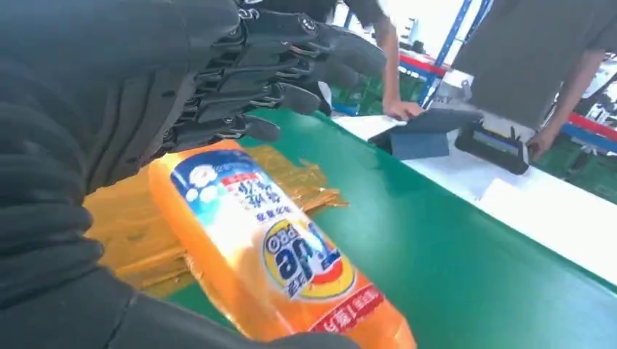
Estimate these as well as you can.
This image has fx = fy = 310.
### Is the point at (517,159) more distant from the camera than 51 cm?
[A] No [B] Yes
[B] Yes

